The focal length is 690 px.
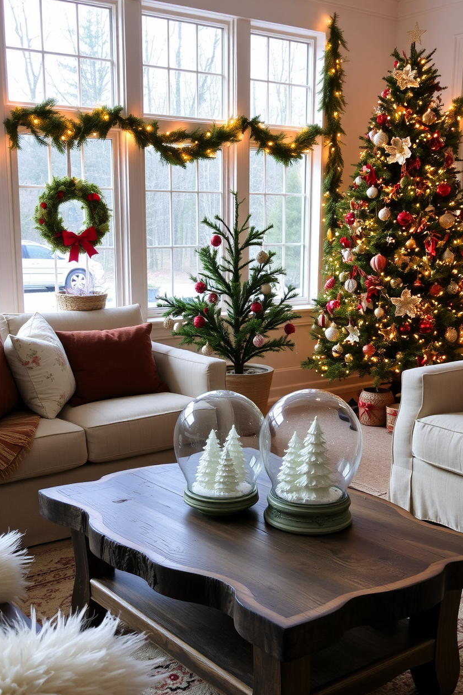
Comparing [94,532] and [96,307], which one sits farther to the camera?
[96,307]

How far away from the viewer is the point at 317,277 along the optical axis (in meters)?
5.29

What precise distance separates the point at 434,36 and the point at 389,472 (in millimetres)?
3448

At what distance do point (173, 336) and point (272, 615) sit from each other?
3148 mm

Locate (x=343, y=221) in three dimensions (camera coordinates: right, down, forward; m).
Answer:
(0.79, -0.89, 4.89)

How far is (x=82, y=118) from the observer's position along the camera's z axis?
404 cm

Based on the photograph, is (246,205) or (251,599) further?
(246,205)

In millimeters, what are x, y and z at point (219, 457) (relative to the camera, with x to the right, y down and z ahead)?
(-33, 306, 1918)

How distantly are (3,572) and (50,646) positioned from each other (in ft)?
1.54

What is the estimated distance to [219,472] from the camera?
1.90 m

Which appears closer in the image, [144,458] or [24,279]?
[144,458]

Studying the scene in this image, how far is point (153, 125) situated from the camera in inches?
171

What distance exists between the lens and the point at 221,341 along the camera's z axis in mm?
4219

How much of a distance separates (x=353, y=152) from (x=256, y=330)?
195cm

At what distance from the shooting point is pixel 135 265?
442 centimetres

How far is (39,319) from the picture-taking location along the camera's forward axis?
3355 mm

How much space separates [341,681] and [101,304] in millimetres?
2691

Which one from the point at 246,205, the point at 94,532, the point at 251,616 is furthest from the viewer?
the point at 246,205

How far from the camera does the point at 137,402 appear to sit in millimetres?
3232

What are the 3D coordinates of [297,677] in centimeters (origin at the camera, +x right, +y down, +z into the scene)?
(14, 69, 145)

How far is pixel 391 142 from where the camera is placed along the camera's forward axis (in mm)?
4427

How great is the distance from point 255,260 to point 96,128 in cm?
122

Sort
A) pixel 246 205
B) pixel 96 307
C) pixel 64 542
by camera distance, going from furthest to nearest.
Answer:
pixel 246 205, pixel 96 307, pixel 64 542
